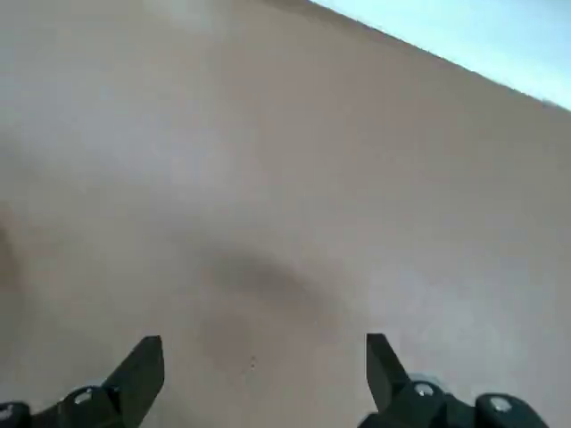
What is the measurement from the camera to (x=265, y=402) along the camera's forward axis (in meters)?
0.343

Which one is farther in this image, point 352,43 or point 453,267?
point 352,43

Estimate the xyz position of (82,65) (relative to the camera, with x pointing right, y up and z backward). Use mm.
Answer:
(-275, 202, -462)

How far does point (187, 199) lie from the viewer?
1.307 ft

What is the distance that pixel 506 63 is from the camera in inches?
14.22

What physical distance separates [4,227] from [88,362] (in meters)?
0.209

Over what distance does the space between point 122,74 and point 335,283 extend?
0.378m

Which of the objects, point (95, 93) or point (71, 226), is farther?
point (95, 93)

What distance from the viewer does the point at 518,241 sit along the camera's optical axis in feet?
1.080

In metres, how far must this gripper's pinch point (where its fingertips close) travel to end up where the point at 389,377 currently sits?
0.064

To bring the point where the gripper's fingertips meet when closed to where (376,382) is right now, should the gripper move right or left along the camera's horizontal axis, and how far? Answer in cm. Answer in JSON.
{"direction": "right", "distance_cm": 4.1}

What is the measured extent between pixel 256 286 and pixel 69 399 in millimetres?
273

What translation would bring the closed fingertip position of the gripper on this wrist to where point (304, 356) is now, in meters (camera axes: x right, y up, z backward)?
(0.026, -0.086, -0.189)

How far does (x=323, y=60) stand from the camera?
1.310 ft

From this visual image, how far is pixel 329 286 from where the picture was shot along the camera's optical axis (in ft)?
1.157

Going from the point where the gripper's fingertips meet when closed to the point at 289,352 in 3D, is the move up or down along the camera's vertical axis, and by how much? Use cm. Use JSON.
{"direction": "down", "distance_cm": 8.4}

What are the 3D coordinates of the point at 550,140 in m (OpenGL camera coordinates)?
(0.262, 0.075, -0.340)

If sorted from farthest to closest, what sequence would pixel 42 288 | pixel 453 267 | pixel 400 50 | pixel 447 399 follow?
pixel 42 288, pixel 400 50, pixel 453 267, pixel 447 399

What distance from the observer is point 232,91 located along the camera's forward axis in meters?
0.414

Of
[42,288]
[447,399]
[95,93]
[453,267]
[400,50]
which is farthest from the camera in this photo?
[95,93]

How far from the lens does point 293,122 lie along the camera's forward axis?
1.287 ft

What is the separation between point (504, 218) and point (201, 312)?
0.323 m

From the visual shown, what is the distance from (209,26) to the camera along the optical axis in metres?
0.436

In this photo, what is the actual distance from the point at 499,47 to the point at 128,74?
0.440 m

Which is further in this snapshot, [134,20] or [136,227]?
[134,20]

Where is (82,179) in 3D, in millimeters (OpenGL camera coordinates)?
(-255, 45, -429)

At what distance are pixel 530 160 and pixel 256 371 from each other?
1.136 feet
